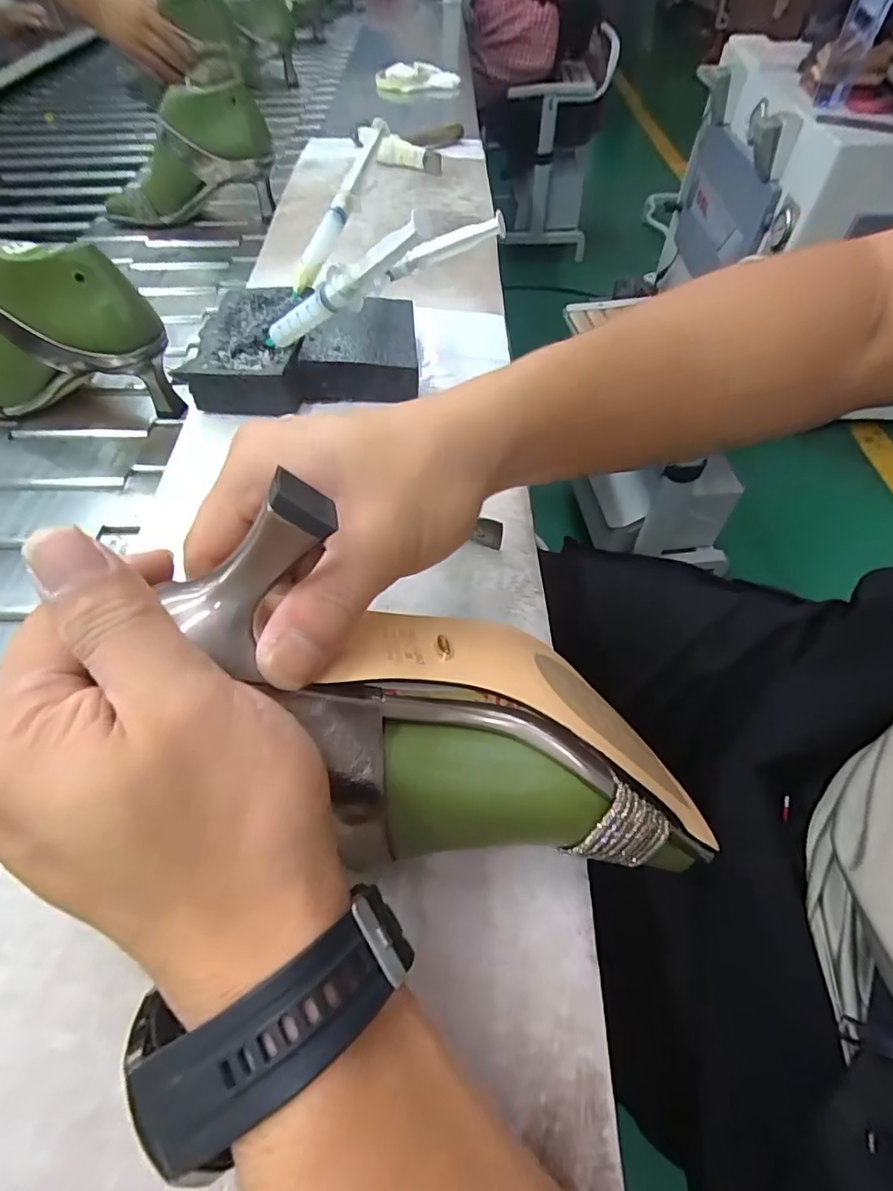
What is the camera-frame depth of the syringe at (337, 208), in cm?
43.4
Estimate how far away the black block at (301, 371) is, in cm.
41.0
